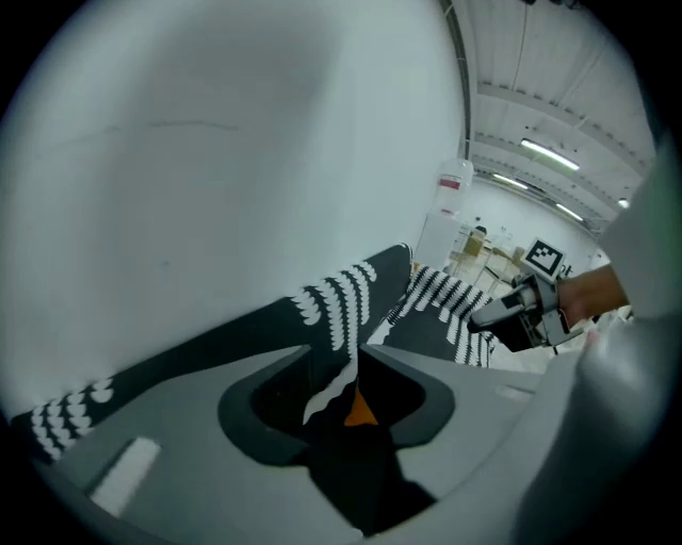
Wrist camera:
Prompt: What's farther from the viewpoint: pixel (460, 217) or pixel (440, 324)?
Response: pixel (460, 217)

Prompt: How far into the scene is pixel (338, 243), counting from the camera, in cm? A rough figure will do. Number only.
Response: 42

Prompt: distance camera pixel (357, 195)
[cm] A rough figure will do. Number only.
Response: 41

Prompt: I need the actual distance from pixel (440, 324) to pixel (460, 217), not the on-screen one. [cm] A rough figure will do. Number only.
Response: 100

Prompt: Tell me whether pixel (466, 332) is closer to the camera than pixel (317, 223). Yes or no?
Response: no

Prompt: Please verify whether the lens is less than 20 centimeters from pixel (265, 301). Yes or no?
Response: no

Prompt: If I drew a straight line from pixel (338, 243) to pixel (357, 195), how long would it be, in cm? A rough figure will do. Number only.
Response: 14

